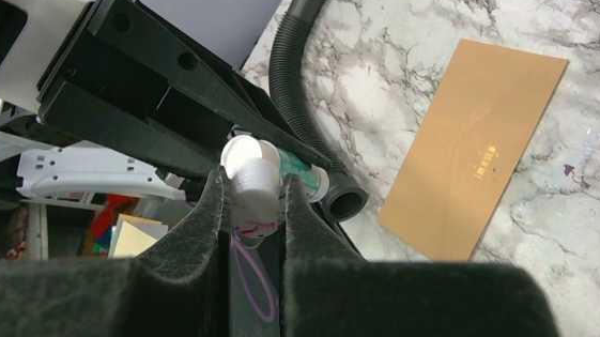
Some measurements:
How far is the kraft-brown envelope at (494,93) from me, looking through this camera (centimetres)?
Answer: 40.5 centimetres
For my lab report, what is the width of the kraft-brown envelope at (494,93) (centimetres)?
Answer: 10.5 centimetres
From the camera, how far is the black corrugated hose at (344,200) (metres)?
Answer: 0.484 metres
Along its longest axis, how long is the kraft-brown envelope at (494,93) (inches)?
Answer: 8.5 inches
